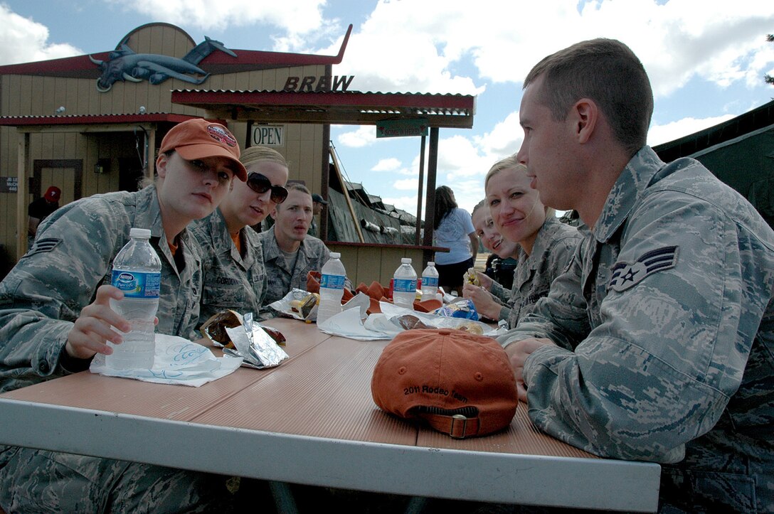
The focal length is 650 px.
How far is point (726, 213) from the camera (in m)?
0.758
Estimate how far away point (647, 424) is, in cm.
69.2
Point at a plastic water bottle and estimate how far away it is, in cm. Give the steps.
Location: (135, 302)
Opposite edges: (132, 369), (140, 229)
Span in the image = √((140 - 132)² + (369 - 229)²) = 140 px
Actual span ≈ 20.8 cm
Depth = focal length × actual span / span in the image = 650 × 20.8 / 140 = 96.6 cm
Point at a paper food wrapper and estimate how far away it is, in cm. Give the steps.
Location: (174, 363)
Opposite edges: (89, 366), (240, 362)
Span in the image = √((240 - 89)² + (366 - 362)²) = 151 px
Actual span ≈ 23.3 cm
Depth = focal length × actual span / span in the image = 650 × 23.3 / 151 = 100.3 cm
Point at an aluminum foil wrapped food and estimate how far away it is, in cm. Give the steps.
Location: (230, 322)
Opposite edges: (201, 326), (284, 336)
Span in the image = √((284 - 201)² + (336 - 326)²) = 84 px
Actual span ≈ 15.1 cm
Depth = focal length × actual span / span in the image = 650 × 15.1 / 84 = 116.8 cm
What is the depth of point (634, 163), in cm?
89.5
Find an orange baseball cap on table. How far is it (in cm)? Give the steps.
Location: (447, 381)
Opposite edges: (375, 365), (518, 398)
Span in the image = √((518 - 375)² + (398 - 365)²) = 147 px
Actual span ≈ 17.7 cm
Depth = focal length × actual span / span in the image = 650 × 17.7 / 147 = 78.3 cm
